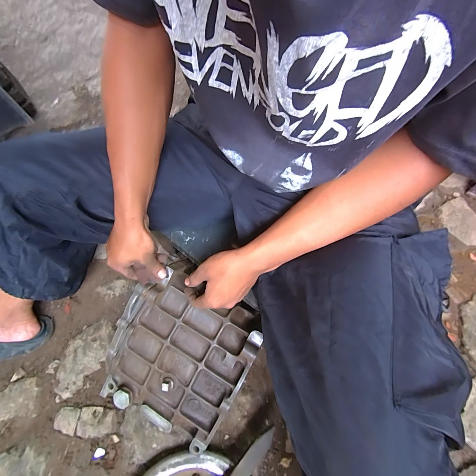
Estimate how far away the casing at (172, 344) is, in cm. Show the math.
Edges: (190, 266), (114, 402)
Actual span: about 29.0 cm
Span in the image = sqrt((190 - 114)^2 + (402 - 266)^2) = 156 px
Focal length: about 250 px
Distance = focal length * actual span / span in the image = 250 * 29.0 / 156 = 46.5 cm
